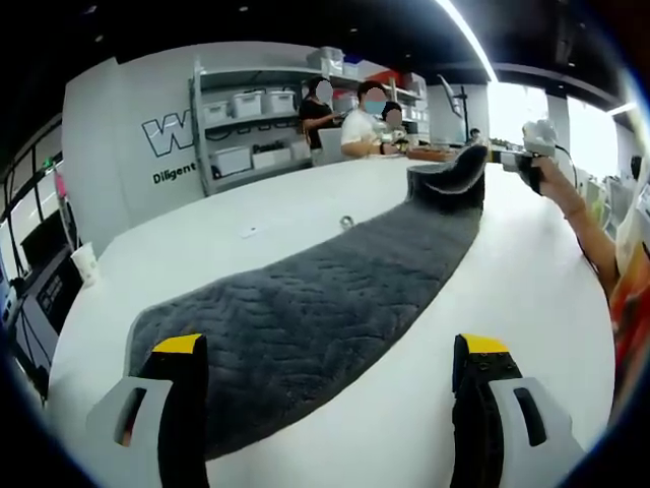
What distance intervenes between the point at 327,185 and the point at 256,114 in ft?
5.549

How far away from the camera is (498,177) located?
2.354ft

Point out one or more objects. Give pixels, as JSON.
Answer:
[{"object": "white table", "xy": [528, 295]}]

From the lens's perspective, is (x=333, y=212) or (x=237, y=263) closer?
(x=237, y=263)

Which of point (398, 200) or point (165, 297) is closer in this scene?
point (165, 297)

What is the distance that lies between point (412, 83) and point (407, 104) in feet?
2.104

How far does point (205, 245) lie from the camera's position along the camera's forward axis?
35.9cm

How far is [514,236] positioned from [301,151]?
2557mm

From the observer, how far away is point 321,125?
5.899ft

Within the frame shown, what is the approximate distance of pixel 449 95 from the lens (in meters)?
1.390

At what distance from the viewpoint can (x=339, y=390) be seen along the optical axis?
0.120m

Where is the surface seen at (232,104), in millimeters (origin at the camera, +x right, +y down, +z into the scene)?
(-964, -1377, 1646)

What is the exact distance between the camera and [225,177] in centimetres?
191.2

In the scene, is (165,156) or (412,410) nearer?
(412,410)

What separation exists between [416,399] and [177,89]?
297.4 cm

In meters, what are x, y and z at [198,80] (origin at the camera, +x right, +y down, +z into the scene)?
(-1.183, -1.468, 1.246)

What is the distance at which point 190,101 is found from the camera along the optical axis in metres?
1.698

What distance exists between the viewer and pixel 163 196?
73.17 inches
